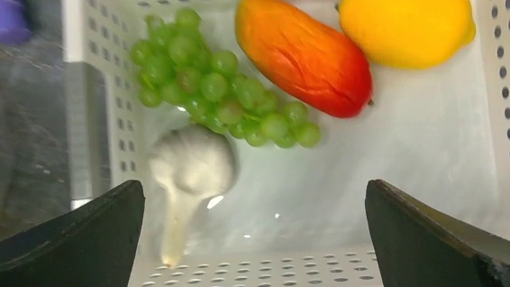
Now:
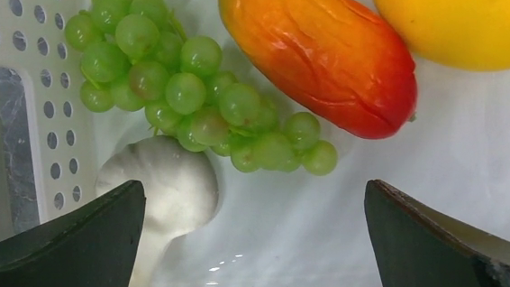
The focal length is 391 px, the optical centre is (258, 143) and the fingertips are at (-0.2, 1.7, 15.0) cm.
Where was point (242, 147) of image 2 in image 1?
[252, 127]
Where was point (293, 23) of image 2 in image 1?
[285, 38]
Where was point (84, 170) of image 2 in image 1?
[138, 149]
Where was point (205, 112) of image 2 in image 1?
[227, 101]
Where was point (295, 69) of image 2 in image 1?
[287, 68]
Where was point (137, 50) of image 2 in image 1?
[183, 59]
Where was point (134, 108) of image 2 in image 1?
[177, 102]
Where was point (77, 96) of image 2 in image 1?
[135, 96]
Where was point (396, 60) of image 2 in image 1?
[355, 60]
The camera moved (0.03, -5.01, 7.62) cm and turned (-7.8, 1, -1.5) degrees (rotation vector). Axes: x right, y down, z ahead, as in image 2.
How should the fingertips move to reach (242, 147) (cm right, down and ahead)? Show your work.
Match in image 1: (252, 127)
Lens distortion: small
Without the rotation = (252, 127) rotated by (7.8, -1, 1.5) degrees = (246, 73)
Parallax in y = 73 - 147 = -74 px
Pixels from centre = 73 - 143 = -70 px
Depth = (focal length * move down - pixels from centre * move ahead) / parallax = (391 * (-5.01) - (-70) * 7.62) / (-74) = (-1958.91 - (-533.4)) / (-74) = -1425.51 / (-74) = 19.3 cm
Right of the camera = (x - centre x) * depth / focal length = (242 - 258) * 19.3 / 391 = -0.8 cm
Down from the camera = (y - centre y) * depth / focal length = (147 - 143) * 19.3 / 391 = 0.2 cm
Offset = (right, down, depth) - fingertips = (-0.8, 0.2, 19.3) - (-0.2, 1.7, 15.0) = (-0.6, -1.5, 4.3) cm
Is that point where the fingertips would close? no
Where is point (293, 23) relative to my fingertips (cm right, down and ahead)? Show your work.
Match in image 1: (285, 38)
Lens distortion: small
Without the rotation = (285, 38) rotated by (7.8, -1, 1.5) degrees = (283, -21)
Parallax in y = -21 - 23 = -44 px
Pixels from centre = -21 - 143 = -164 px
Depth = (focal length * move down - pixels from centre * move ahead) / parallax = (391 * (-5.01) - (-164) * 7.62) / (-44) = (-1958.91 - (-1249.68)) / (-44) = -709.23 / (-44) = 16.1 cm
Right of the camera = (x - centre x) * depth / focal length = (293 - 258) * 16.1 / 391 = 1.4 cm
Down from the camera = (y - centre y) * depth / focal length = (23 - 143) * 16.1 / 391 = -4.9 cm
Offset = (right, down, depth) - fingertips = (1.4, -4.9, 16.1) - (-0.2, 1.7, 15.0) = (1.6, -6.6, 1.1) cm
Is that point where the fingertips would close? no
